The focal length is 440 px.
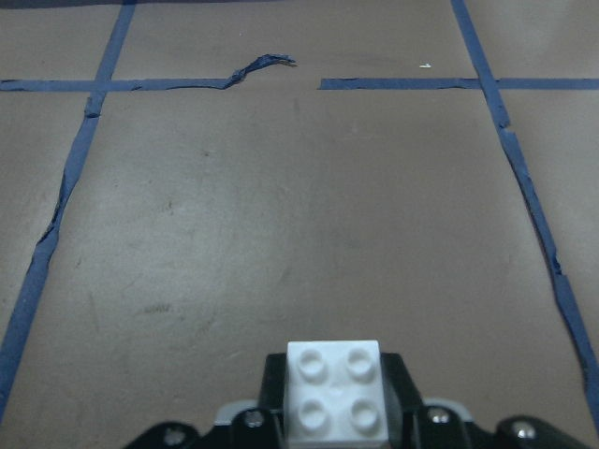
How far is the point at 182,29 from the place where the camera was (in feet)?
0.990

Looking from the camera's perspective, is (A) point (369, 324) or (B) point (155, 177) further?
(B) point (155, 177)

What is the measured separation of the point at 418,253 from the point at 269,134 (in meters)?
0.107

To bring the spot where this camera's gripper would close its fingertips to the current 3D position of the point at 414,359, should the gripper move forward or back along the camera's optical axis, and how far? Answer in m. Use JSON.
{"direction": "forward", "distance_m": 0.022}

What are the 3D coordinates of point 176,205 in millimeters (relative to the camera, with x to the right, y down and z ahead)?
(-64, -10, 223)

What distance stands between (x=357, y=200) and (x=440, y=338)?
7.8 centimetres

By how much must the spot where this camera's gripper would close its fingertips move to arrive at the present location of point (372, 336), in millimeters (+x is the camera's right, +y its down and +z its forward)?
(19, -9, 27)

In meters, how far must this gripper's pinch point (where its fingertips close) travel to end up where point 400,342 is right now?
0.041

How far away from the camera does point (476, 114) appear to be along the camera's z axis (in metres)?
0.259

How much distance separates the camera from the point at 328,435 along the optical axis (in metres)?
0.138

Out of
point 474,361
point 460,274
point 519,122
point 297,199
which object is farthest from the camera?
point 519,122

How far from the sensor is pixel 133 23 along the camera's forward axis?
0.305 m

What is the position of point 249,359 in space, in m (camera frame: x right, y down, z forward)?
(-0.022, 0.056, 0.182)

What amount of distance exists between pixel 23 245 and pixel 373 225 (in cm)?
17.1

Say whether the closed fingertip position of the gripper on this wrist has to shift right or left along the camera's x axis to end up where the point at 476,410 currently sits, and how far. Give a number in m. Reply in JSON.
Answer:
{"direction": "right", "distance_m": 0.058}

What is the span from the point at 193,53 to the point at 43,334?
7.62 inches

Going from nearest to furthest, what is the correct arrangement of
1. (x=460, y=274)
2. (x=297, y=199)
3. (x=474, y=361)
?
(x=474, y=361)
(x=460, y=274)
(x=297, y=199)

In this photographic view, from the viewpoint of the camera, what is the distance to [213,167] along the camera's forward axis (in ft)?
0.775

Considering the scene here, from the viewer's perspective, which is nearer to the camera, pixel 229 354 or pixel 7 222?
pixel 229 354

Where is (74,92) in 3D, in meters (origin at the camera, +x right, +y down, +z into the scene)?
(-0.140, -0.082, 0.267)

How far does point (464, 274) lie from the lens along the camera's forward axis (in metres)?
0.203

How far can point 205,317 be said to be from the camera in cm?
19.1

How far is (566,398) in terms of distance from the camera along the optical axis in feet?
0.573

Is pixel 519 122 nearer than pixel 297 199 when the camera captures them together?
No

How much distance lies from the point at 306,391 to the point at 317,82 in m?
0.194

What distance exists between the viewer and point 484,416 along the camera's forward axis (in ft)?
0.560

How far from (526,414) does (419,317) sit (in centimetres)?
5.4
